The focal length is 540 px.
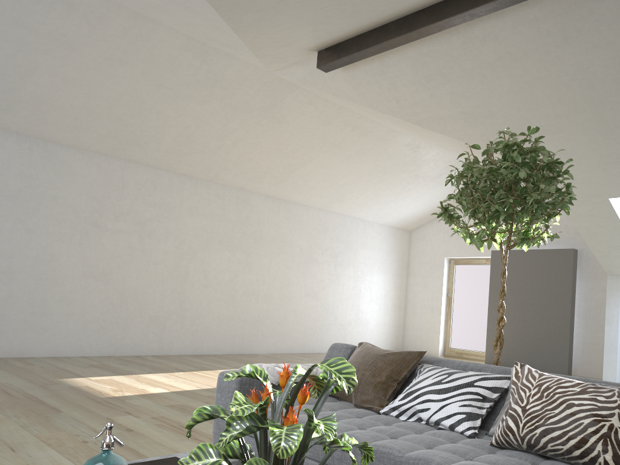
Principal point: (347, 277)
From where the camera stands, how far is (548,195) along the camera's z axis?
279 centimetres

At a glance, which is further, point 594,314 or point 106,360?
point 594,314

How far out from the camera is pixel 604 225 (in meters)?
7.18

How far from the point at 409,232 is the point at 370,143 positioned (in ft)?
13.7

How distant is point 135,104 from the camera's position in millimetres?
6587

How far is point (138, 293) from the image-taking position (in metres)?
7.79

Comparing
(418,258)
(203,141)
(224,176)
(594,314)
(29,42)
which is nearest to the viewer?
(29,42)

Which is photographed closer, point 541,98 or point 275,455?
point 275,455

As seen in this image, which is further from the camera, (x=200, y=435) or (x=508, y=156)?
(x=200, y=435)

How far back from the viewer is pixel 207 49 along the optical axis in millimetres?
5985

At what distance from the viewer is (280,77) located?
6.58 metres

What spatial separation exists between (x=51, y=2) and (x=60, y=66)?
2.85 ft

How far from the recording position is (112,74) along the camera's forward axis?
19.9 ft

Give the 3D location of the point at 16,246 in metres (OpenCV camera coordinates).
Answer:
(-4.10, -0.38, 6.66)

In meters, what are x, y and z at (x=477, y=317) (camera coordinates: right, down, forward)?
(2.73, 0.85, 11.27)

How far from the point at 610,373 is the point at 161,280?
6.96 meters

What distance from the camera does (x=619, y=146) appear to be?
5.73 metres

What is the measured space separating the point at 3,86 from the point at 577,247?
898 centimetres

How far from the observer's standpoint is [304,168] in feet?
28.9

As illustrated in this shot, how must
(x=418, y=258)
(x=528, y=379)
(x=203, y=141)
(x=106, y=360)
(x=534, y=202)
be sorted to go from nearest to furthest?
(x=528, y=379), (x=534, y=202), (x=106, y=360), (x=203, y=141), (x=418, y=258)

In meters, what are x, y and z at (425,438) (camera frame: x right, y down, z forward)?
(0.32, 0.66, 2.19)

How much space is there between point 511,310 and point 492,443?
8.44 meters

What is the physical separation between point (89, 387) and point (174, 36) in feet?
12.1
